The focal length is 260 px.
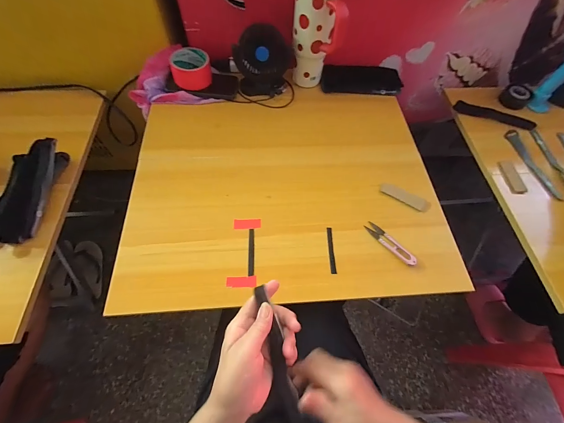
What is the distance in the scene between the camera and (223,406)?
26.1 cm

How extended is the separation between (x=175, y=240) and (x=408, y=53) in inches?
28.76

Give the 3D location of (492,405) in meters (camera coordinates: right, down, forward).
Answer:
(0.684, 0.630, 0.844)

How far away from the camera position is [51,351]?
0.85 metres

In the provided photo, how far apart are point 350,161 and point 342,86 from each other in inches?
11.24

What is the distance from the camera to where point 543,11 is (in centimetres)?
59.1

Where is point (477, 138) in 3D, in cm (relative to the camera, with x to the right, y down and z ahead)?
(49.3, -18.3, 65.2)

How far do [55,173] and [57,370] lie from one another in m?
0.69

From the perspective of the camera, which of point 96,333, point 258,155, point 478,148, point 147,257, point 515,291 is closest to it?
point 147,257

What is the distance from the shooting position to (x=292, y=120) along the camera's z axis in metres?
0.60

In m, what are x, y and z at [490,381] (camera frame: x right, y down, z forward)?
(0.702, 0.573, 0.873)

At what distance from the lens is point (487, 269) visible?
3.114 ft

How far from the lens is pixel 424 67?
715 mm

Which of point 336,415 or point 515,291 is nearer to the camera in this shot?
point 336,415

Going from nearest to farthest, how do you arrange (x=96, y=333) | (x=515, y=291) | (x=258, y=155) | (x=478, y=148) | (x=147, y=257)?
(x=147, y=257)
(x=258, y=155)
(x=478, y=148)
(x=515, y=291)
(x=96, y=333)

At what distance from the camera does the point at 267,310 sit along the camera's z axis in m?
0.31

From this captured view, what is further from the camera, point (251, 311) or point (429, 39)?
point (429, 39)

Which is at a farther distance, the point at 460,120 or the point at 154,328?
the point at 154,328

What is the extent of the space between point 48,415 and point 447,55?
1509 mm

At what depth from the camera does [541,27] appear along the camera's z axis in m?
0.62

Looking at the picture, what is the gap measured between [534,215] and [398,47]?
53.1cm

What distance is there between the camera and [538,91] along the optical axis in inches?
27.05

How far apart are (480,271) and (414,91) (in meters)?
0.71
